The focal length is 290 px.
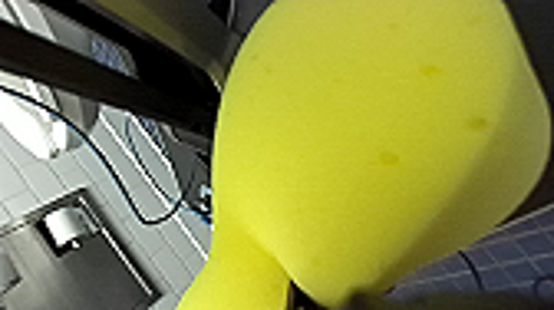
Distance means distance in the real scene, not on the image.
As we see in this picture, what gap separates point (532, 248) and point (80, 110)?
859 millimetres

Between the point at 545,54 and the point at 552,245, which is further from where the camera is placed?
the point at 552,245

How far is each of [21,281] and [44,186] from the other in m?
0.28

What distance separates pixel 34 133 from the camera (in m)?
0.63

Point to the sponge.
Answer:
[370, 150]

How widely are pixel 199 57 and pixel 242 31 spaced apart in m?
0.24

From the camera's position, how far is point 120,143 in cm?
110.3

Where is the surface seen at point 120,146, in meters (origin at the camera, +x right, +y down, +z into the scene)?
(-0.567, -0.042, 1.093)

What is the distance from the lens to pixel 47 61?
0.14 metres

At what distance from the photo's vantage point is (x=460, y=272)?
702mm

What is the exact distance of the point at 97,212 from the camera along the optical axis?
3.100 ft

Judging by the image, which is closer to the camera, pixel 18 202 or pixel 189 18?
pixel 189 18

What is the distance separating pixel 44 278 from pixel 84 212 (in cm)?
20.1

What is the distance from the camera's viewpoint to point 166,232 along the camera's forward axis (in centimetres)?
106.2

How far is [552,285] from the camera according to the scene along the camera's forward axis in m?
0.52

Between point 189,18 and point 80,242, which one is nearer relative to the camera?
point 189,18

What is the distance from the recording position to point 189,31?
16.1cm

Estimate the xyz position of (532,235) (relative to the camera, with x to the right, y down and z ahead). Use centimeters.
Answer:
(44.7, 13.3, 48.4)
